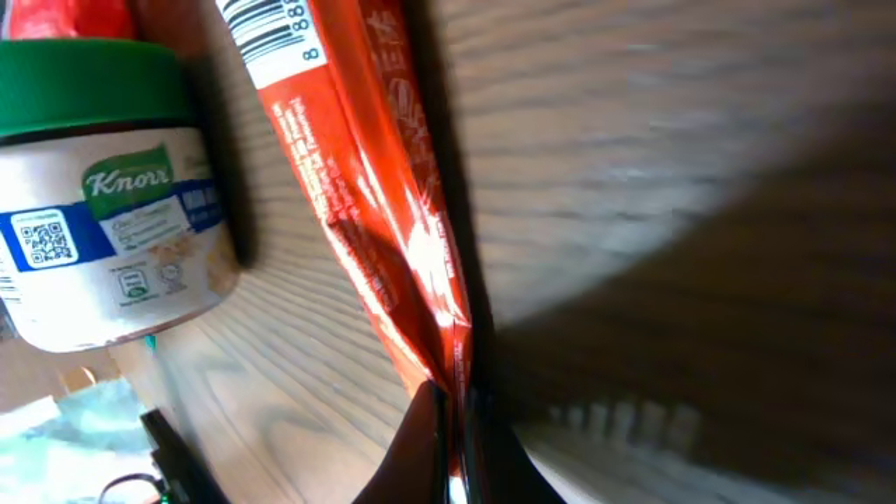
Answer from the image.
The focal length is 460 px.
Prompt: Which way and how far, horizontally and vertically, to line the fingers up with the jar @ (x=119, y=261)? No need to be exact.
Response: left: 9 centimetres; up: 2 centimetres

Prompt: If the hand keeps moving straight where it points, how far until the fingertips are level with the jar? No need to be exact.
Response: 4 centimetres

